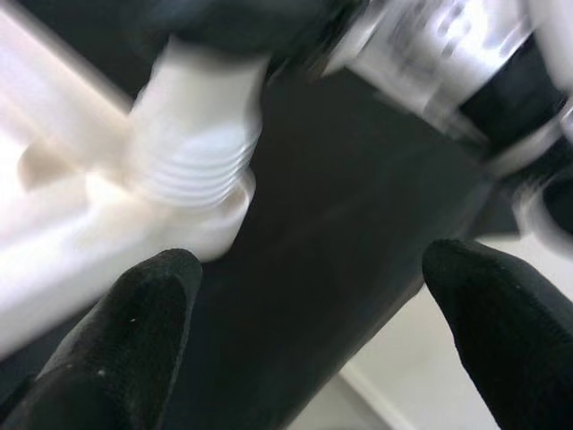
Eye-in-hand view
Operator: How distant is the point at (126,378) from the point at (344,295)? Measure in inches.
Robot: ~9.3 in
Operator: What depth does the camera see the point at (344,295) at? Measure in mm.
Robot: I'd say 283 mm.
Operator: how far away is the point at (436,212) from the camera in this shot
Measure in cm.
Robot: 38.6 cm from the camera.
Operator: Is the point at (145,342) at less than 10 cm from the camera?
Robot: yep
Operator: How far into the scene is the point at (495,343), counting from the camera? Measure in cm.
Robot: 7.2 cm or so.
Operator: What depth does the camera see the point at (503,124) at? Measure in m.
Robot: About 0.211 m from the camera.
